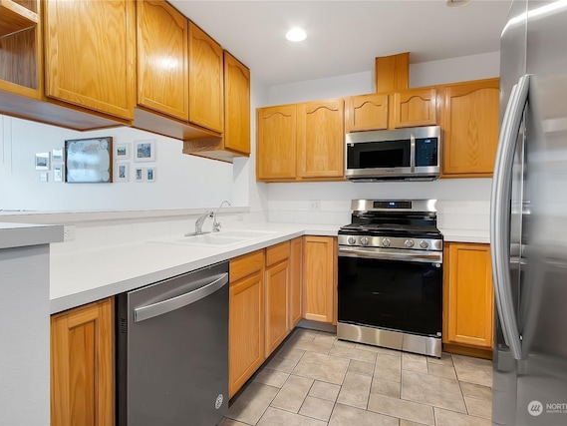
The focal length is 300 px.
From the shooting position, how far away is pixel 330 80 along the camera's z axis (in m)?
3.16

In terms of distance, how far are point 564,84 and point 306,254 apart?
7.45ft

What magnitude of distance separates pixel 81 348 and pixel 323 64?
2815 millimetres

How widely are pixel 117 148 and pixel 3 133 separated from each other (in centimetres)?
198

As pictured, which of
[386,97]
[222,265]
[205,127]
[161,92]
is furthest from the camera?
[386,97]

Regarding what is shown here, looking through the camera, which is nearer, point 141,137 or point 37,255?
point 37,255

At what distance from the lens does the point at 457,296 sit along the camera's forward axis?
2.27 metres

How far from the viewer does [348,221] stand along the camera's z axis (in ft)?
10.2

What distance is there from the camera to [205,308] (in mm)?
1378

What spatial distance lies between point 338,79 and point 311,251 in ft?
5.93

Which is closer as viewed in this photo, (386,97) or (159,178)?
(386,97)

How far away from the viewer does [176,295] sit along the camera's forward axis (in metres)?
1.22

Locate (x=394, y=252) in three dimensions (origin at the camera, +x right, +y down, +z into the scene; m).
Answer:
(0.85, 0.31, 2.34)

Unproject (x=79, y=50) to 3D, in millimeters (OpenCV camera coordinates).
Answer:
(-944, -751, 1398)

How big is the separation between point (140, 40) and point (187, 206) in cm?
196

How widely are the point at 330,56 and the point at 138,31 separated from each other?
1621 mm

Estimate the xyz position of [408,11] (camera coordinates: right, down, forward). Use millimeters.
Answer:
(836, -1350, 2033)

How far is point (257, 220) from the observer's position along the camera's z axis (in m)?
3.25

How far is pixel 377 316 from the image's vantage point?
2.42 m

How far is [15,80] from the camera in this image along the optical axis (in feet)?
4.31

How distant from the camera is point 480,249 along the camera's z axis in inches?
86.8

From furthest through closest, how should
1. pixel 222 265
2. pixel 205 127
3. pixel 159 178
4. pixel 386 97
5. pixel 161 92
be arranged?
1. pixel 159 178
2. pixel 386 97
3. pixel 205 127
4. pixel 161 92
5. pixel 222 265
